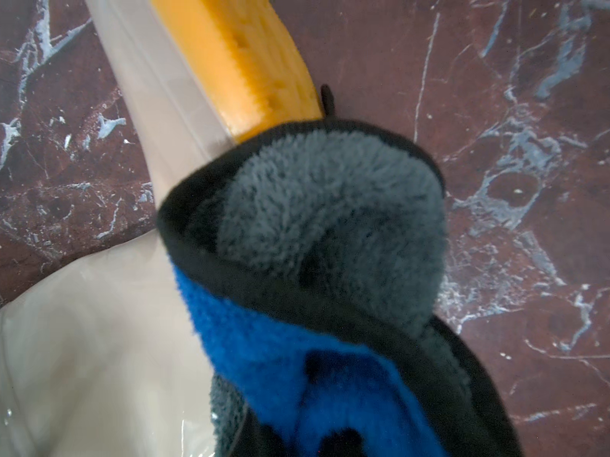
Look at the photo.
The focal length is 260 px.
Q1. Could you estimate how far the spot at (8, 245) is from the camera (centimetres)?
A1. 20 centimetres.

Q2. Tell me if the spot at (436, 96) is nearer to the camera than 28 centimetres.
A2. Yep.

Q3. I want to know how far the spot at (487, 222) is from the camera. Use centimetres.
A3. 14 centimetres.

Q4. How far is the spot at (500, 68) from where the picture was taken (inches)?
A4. 5 inches.

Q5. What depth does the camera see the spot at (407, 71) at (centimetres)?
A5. 13 centimetres.

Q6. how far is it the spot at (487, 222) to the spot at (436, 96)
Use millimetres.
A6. 65 millimetres.

